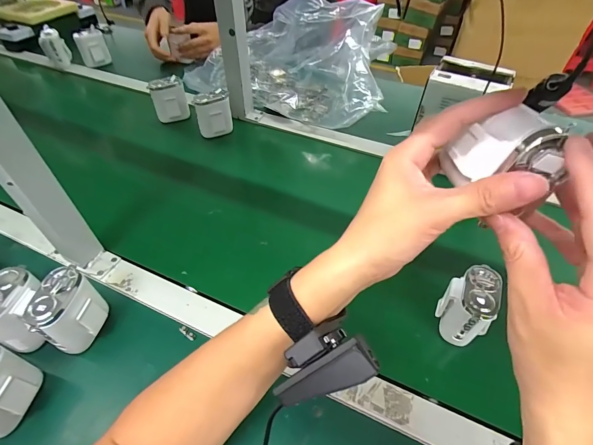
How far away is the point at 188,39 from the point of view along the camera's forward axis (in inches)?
34.31

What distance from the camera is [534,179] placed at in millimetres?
179

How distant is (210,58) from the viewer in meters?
0.71

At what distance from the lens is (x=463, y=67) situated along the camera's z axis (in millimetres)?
601

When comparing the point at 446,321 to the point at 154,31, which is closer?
the point at 446,321

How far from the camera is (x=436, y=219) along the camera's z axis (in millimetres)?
199

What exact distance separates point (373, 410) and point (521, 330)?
8.39 inches

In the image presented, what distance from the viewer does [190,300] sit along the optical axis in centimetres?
43.3

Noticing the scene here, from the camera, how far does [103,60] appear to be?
2.902ft

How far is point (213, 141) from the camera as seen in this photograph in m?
0.71

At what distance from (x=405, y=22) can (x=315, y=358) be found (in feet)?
8.84

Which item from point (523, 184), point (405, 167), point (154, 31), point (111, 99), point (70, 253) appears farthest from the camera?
point (111, 99)

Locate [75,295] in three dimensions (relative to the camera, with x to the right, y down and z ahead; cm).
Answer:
(-23.7, 7.8, 35.7)

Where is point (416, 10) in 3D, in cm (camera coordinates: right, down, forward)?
(83.2, -147.8, 231.2)

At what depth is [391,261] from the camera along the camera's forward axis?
0.21 meters

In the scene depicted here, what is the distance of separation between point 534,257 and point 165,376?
0.28m

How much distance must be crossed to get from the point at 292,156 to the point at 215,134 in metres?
0.24

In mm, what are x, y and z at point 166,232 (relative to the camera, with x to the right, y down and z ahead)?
(-229, 18, 584)

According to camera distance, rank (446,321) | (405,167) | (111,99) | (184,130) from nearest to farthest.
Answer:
(405,167), (446,321), (184,130), (111,99)

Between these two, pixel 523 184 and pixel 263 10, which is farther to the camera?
pixel 263 10

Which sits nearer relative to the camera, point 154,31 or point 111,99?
point 154,31

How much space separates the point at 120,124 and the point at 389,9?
7.202 feet

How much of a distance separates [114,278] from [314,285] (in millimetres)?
358
